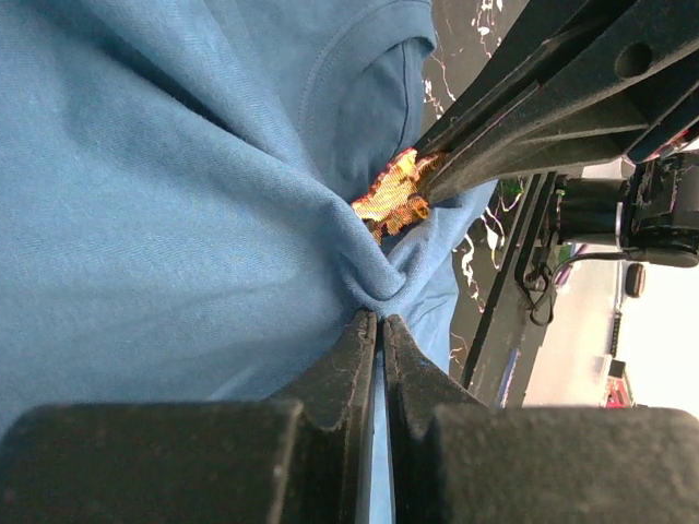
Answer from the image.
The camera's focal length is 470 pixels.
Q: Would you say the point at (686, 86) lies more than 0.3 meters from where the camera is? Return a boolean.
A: false
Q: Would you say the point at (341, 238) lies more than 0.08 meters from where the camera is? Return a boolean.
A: true
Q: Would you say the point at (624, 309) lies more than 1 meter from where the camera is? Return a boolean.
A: false
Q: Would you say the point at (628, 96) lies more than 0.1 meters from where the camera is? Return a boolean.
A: true
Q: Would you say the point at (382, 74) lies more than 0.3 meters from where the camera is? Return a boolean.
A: false
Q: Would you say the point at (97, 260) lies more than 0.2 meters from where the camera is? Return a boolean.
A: false
